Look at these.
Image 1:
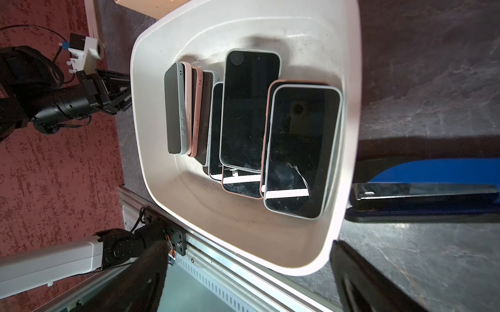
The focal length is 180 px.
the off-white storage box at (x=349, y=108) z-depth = 5.1 in.
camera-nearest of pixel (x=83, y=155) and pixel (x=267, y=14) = Pixel (x=267, y=14).
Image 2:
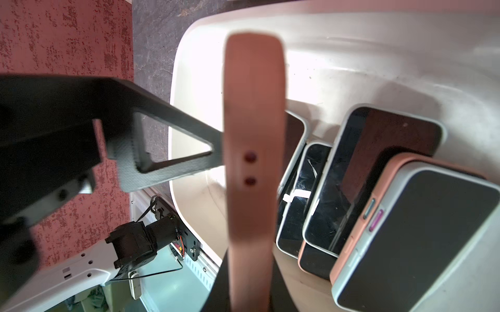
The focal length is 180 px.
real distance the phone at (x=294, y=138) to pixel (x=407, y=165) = 4.1 in.
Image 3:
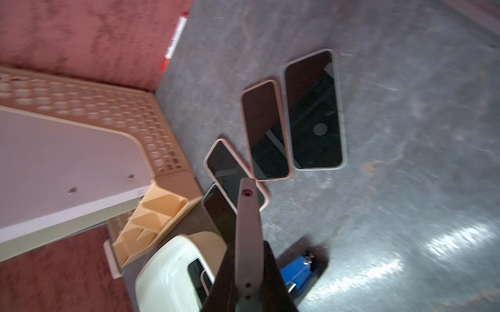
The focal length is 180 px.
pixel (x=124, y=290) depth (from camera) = 30.2 in.
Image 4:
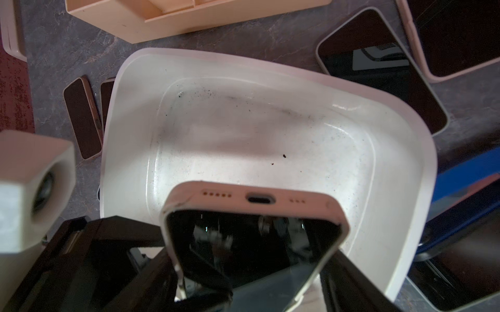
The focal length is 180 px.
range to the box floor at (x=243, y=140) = 10.3 in.
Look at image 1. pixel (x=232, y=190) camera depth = 11.2 in.
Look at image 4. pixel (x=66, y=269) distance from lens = 3.7 in.
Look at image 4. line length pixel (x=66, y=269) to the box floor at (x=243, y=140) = 8.1 in.
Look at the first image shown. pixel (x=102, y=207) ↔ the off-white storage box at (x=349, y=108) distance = 32.6 in.
